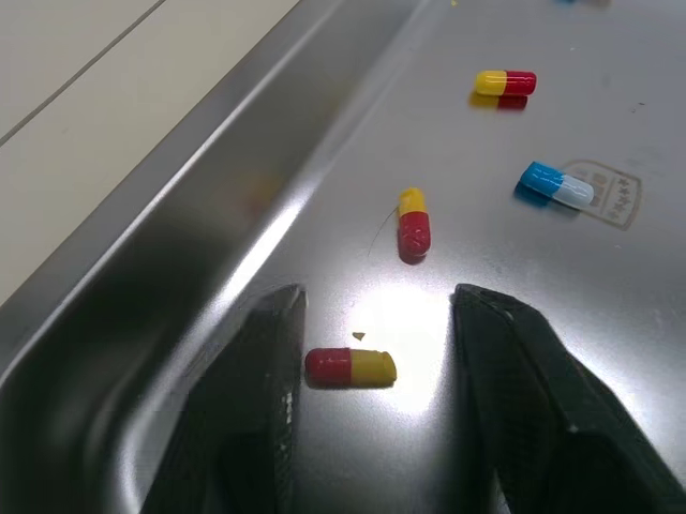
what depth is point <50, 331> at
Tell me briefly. Maybe 80 millimetres.
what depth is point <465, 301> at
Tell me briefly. Maybe 90 millimetres.
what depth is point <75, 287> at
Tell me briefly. Maybe 83 millimetres.
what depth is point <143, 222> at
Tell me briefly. Maybe 91 millimetres.
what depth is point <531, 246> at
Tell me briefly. Maybe 113 millimetres.
